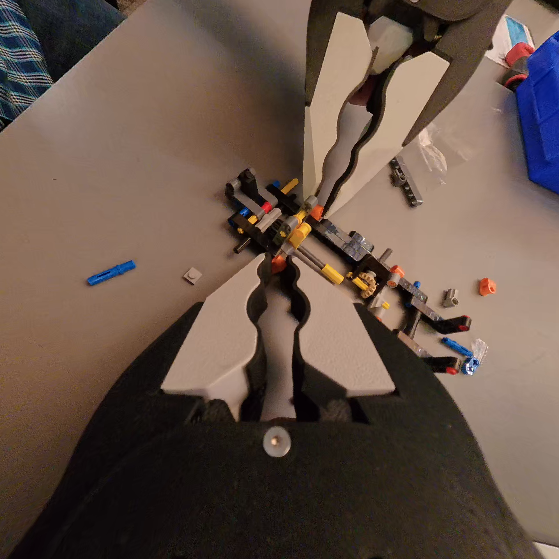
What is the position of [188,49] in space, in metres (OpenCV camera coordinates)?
(-0.081, -0.203, 0.207)

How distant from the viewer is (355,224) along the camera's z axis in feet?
0.64

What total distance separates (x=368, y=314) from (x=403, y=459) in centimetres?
4.8

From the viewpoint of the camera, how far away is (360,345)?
76mm

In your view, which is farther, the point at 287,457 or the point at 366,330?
the point at 366,330

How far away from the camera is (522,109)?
12.61 inches

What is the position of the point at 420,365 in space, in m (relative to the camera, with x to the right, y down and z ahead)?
(0.042, 0.026, 0.070)

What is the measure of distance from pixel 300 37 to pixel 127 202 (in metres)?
0.27

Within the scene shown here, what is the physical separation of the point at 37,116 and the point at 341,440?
9.68 inches

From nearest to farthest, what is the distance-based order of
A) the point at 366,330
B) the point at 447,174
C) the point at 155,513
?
the point at 155,513 < the point at 366,330 < the point at 447,174

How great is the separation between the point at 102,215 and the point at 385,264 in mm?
199

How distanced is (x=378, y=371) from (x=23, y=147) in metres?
0.23

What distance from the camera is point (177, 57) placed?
20.2 centimetres

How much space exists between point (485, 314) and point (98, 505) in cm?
26.3

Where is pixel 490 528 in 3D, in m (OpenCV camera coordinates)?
(0.035, 0.042, 0.039)

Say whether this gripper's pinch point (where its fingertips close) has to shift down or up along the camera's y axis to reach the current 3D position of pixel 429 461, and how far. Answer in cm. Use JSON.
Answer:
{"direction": "down", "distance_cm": 5.1}

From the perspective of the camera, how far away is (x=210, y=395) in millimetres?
63

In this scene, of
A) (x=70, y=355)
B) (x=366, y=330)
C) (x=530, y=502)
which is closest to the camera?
(x=366, y=330)

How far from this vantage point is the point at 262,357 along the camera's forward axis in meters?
0.08

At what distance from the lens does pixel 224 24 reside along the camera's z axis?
0.758ft

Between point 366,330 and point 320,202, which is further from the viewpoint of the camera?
point 320,202

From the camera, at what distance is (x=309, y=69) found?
13.0 centimetres

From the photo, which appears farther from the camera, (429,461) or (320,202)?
(320,202)

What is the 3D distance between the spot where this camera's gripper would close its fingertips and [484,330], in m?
0.18

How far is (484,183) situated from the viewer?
26.0 cm

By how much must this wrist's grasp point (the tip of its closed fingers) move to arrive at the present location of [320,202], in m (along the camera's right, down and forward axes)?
(0.034, -0.049, 0.041)

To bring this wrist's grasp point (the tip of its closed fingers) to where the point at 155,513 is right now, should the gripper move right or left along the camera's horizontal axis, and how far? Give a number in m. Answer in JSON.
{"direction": "left", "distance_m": 0.022}
